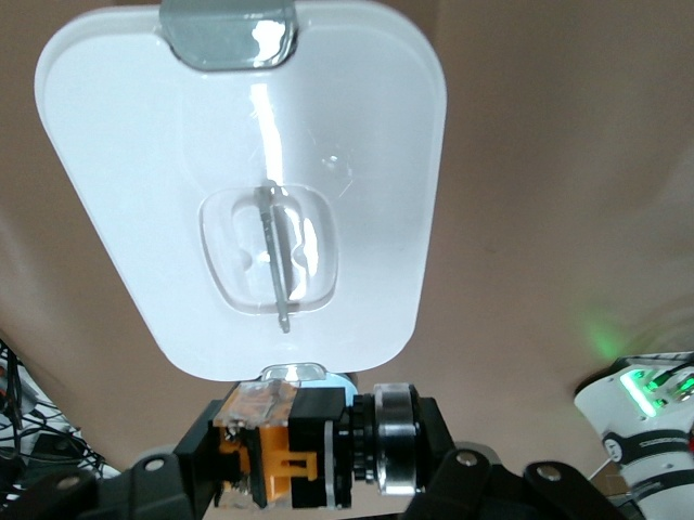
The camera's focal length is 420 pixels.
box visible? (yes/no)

yes

